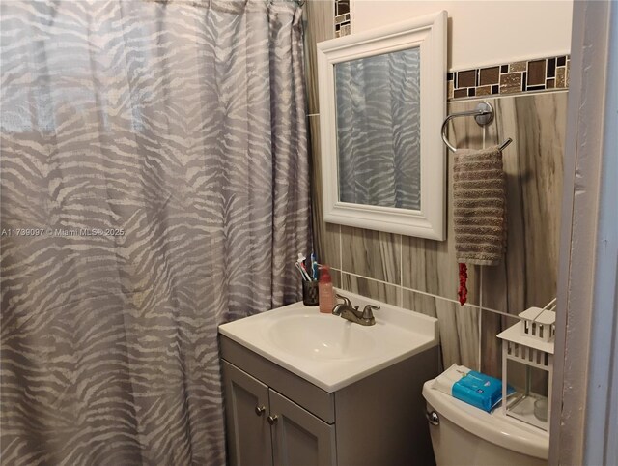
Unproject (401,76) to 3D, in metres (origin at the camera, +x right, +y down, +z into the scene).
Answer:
(0.28, -0.47, 1.56)

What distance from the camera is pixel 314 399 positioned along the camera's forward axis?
56.0 inches

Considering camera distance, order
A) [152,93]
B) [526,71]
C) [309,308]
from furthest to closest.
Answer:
[309,308] → [152,93] → [526,71]

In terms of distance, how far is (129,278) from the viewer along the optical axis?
1.62 m

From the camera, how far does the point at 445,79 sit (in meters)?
1.44

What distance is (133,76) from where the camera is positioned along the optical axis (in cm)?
156

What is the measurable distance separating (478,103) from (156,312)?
1.16 metres

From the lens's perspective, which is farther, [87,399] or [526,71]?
[87,399]

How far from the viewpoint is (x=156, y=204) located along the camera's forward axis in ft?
5.44

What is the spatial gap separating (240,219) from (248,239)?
3.1 inches

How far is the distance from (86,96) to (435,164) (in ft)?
3.38

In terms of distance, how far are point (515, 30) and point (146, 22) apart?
1055 millimetres

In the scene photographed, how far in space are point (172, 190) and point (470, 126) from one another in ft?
3.09

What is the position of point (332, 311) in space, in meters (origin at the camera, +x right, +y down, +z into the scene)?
(0.08, 0.27, 1.79)

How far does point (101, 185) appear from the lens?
1548 mm

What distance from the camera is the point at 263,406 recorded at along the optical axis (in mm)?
1648

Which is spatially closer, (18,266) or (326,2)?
(18,266)

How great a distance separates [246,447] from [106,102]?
1221 mm

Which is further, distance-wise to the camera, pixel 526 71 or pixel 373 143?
pixel 373 143

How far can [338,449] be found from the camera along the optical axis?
1.41 metres

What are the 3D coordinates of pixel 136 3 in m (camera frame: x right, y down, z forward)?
(-0.52, -0.69, 1.54)

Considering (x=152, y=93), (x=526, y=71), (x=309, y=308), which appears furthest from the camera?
(x=309, y=308)

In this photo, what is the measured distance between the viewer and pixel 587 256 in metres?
0.53
